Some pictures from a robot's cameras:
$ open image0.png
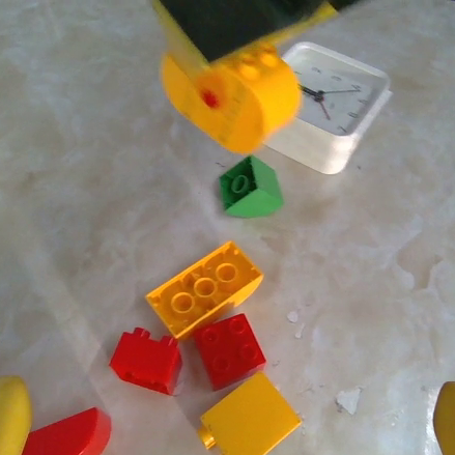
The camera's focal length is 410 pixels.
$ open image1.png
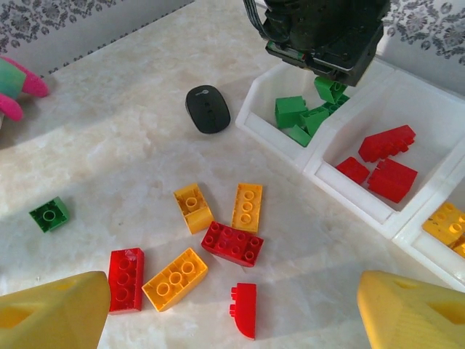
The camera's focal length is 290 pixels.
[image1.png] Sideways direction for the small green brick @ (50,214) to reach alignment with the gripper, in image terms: right.
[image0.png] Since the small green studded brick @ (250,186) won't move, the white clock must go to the left in the image to meet it.
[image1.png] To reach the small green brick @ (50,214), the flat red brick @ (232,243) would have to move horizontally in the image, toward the left.
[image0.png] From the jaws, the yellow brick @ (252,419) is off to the right as seen in the photo.
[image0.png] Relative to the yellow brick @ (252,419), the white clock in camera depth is farther.
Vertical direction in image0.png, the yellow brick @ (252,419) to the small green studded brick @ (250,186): up.
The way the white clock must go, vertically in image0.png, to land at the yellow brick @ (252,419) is down.
